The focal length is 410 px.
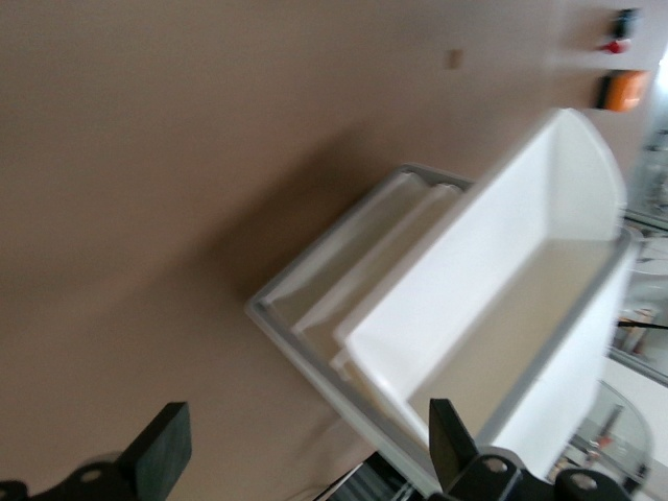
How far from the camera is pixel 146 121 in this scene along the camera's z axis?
0.32 meters

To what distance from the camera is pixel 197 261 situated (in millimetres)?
402

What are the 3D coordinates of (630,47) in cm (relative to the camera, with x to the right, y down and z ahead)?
(68.4, -48.3, 93.5)

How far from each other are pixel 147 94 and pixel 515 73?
1.895 ft

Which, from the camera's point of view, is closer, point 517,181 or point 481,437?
point 481,437

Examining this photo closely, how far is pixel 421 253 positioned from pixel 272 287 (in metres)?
0.22

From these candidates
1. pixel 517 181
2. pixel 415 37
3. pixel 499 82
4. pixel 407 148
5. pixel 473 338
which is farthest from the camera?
pixel 499 82

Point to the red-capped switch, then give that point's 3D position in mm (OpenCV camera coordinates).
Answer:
[618,29], at (566, -454, 810)

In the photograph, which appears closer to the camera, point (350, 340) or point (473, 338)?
point (350, 340)

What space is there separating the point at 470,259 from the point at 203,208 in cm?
24.8

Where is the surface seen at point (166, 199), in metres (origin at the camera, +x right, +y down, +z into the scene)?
(-0.151, -0.049, 0.357)

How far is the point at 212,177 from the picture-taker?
1.239 feet

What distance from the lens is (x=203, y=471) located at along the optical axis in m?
0.53

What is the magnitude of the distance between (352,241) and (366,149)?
0.376 feet

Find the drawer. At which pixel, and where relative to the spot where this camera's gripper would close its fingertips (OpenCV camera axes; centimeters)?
(491,303), offset (15.7, -1.6, 22.1)

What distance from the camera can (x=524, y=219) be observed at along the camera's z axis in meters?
0.38

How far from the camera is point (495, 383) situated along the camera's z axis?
1.062 feet

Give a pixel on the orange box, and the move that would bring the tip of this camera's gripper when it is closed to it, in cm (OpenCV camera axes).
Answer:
(624, 90), offset (61.5, -40.9, 67.9)

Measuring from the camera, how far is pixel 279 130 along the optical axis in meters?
0.41

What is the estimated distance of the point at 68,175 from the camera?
0.30m
